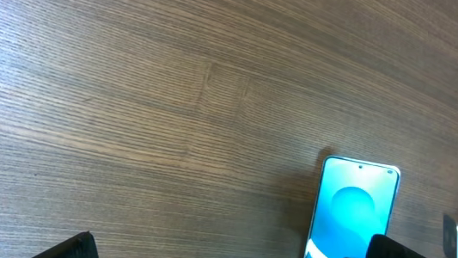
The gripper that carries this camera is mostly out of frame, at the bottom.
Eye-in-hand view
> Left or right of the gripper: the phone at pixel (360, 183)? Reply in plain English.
The lateral correction needed for the phone at pixel (360, 183) is to the right.
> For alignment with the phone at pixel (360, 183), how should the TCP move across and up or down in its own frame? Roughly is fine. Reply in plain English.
To line the gripper up with the phone at pixel (360, 183) in its own frame, it should move 13 centimeters to the right and 8 centimeters down.
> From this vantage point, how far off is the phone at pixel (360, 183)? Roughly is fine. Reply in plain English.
The phone at pixel (360, 183) has a depth from the camera of 28 centimeters.
